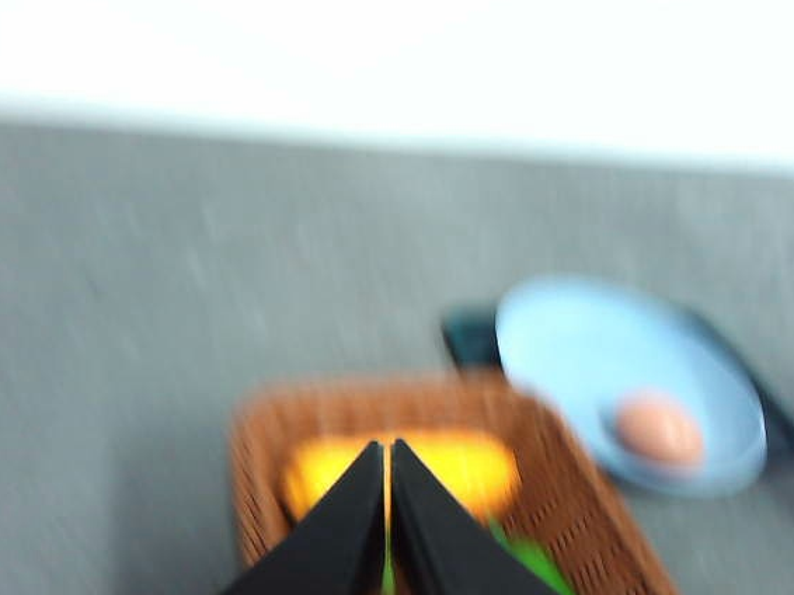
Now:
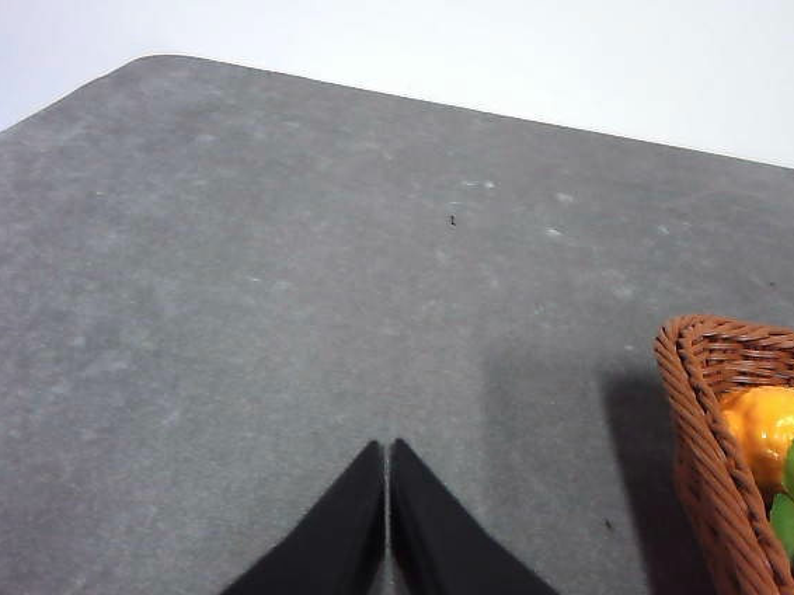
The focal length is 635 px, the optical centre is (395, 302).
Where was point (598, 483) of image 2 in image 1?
[209, 543]
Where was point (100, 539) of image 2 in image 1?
out of view
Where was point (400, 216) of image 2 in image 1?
[25, 284]
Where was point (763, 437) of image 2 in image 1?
[309, 490]
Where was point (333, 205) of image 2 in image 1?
out of view
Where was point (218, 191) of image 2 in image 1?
out of view
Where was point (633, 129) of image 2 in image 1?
[286, 119]
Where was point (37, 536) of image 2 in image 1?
out of view
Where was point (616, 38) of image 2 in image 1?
[247, 37]
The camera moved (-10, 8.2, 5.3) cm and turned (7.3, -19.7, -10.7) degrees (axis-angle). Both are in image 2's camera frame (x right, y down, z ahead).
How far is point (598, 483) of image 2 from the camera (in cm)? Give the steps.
Same point in image 1: (209, 543)
Lens distortion: small
With the camera's turn undone = (209, 543) rotated by (-7.3, 19.7, 10.7) degrees = (379, 606)
Shift in x = 379 - 598 = -219 px
Pixels from centre = 379 - 395 = -16 px
Depth = (focal length * move right - pixels from centre * move ahead) / shift = (635 * (-10) - (-16) * 5.3) / (-219) = (-6350 - (-84.8)) / (-219) = -6265.2 / (-219) = 28.6 cm
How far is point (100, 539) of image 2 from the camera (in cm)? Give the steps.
Same point in image 1: out of view, so can't triangulate
Depth: about 23.0 cm
